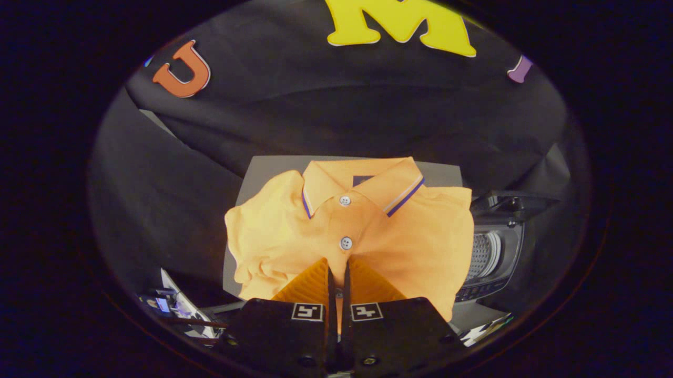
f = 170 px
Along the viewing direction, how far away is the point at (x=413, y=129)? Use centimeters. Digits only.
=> 63.9
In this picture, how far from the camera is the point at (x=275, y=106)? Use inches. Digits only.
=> 20.1
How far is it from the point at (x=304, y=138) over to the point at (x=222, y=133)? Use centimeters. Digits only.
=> 43.8
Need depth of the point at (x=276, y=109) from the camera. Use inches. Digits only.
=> 20.6
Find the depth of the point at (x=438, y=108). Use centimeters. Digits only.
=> 48.1
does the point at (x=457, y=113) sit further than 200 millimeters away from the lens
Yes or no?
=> yes
